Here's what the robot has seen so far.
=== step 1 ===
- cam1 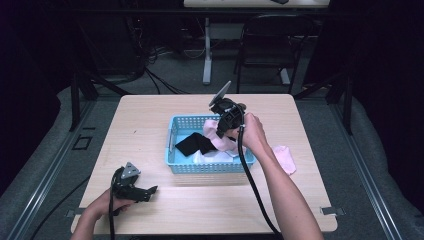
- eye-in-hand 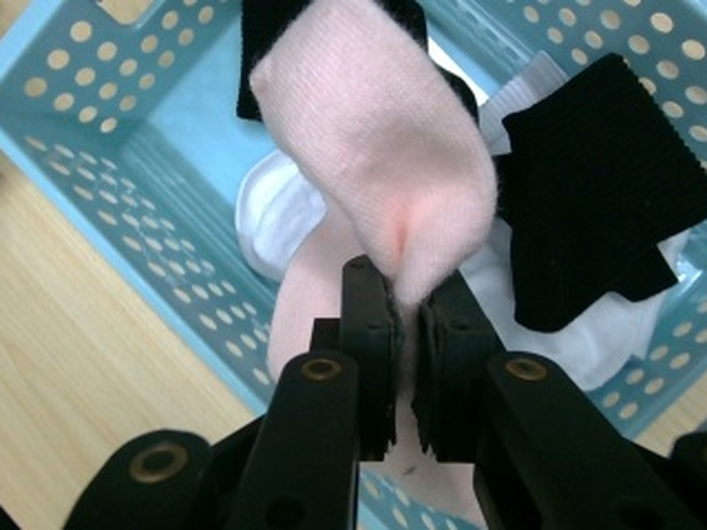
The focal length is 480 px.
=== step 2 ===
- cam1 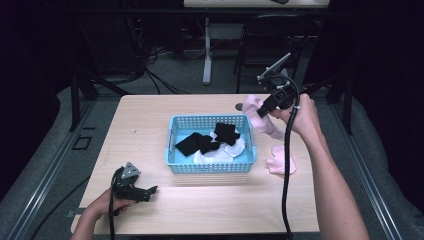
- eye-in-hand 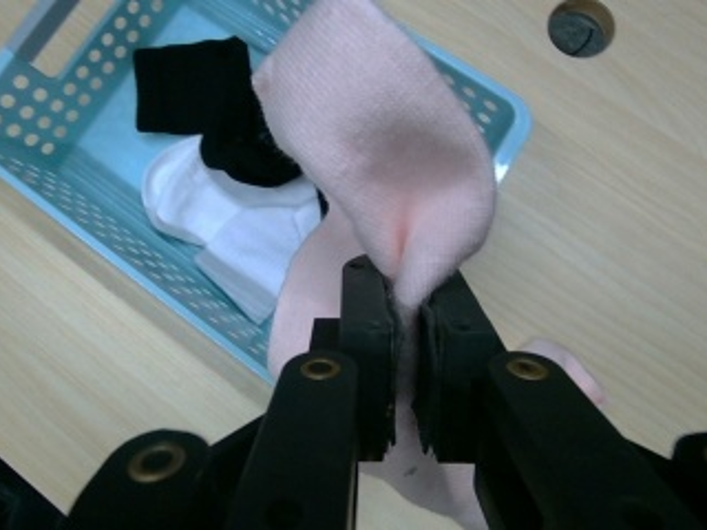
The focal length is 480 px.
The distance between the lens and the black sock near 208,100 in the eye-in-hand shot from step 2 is 13.9 inches.
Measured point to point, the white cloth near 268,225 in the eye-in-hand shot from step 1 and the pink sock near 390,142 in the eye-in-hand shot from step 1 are 6.6 inches apart.
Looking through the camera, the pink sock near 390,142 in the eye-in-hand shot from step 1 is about 3.1 inches away.
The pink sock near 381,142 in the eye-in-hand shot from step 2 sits 3.1 inches from the camera.
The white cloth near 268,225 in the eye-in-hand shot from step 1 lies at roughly 9.5 inches from the camera.
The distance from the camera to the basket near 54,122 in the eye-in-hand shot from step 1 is 8.4 inches.
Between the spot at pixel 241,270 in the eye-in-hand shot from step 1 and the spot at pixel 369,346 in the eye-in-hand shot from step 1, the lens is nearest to the spot at pixel 369,346 in the eye-in-hand shot from step 1.
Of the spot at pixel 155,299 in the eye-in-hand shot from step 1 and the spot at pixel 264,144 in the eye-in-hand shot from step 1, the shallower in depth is the spot at pixel 155,299 in the eye-in-hand shot from step 1.
